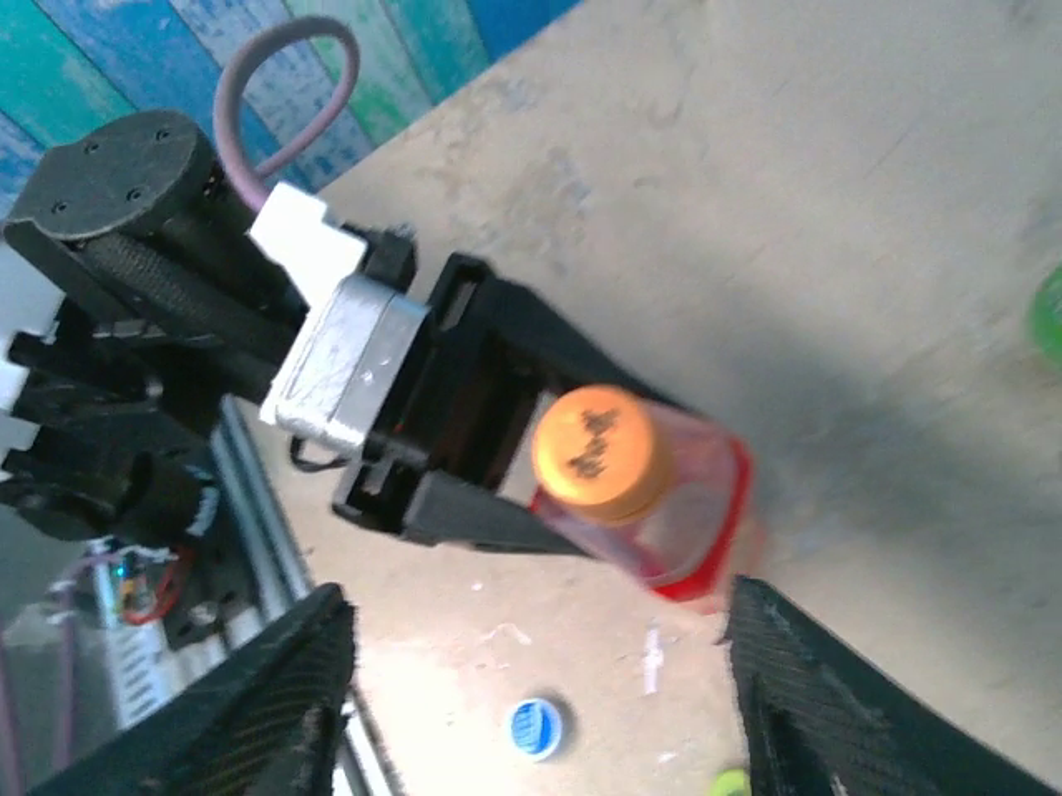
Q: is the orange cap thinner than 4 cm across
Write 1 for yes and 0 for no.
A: 1
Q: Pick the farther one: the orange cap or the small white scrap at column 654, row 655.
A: small white scrap
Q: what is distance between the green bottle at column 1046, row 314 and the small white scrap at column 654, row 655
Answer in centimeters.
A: 27.2
